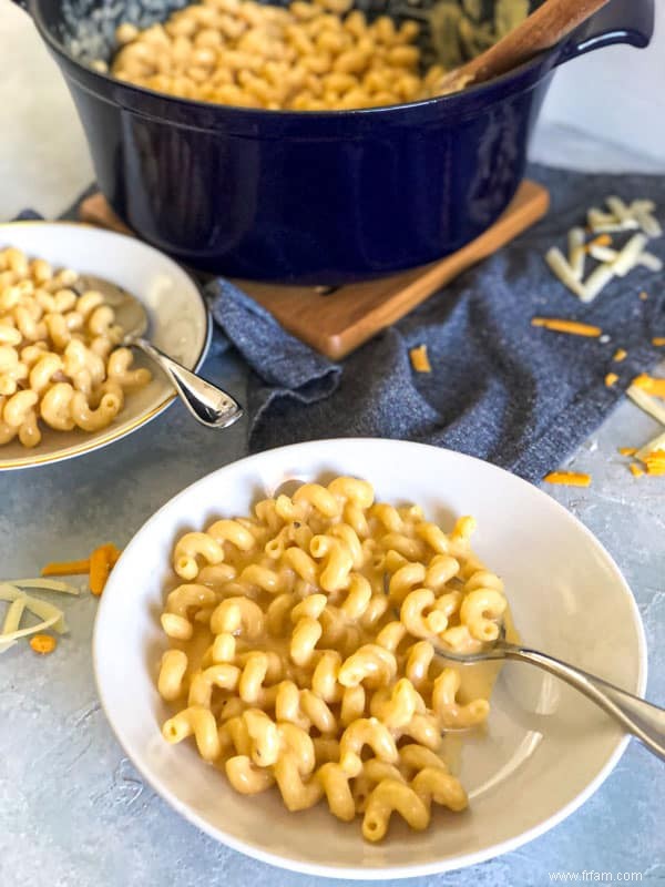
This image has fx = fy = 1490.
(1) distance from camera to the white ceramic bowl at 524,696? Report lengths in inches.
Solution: It's about 24.1 inches away.
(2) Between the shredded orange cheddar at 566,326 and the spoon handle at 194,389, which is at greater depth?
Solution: My answer is the shredded orange cheddar.
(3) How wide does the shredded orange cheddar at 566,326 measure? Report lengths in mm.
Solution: I'd put it at 6 millimetres.
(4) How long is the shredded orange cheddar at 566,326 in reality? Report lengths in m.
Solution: Around 0.039 metres, longest side.
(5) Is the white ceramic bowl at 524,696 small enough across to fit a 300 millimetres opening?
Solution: yep
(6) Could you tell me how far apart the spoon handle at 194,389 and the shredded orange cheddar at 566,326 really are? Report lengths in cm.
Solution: 22.7 centimetres
